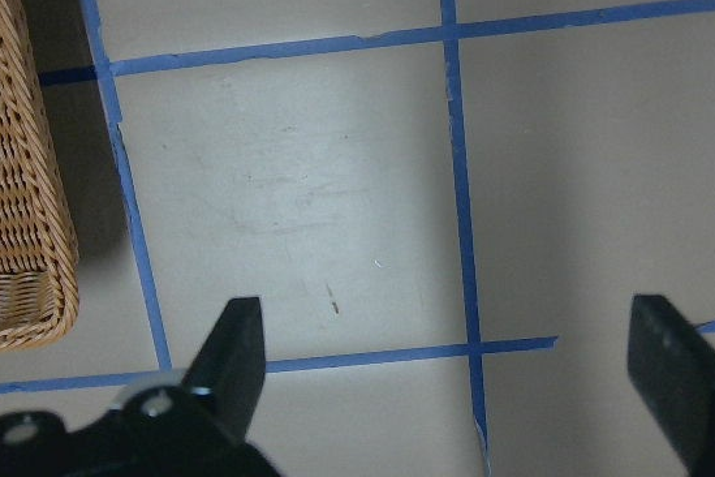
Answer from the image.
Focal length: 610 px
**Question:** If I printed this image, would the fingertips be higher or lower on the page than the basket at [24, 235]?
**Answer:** lower

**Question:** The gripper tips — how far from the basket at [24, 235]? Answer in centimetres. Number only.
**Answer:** 38.3

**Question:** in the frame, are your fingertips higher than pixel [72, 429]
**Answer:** yes

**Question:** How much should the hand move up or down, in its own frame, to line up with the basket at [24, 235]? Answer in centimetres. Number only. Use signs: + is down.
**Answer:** 6.7

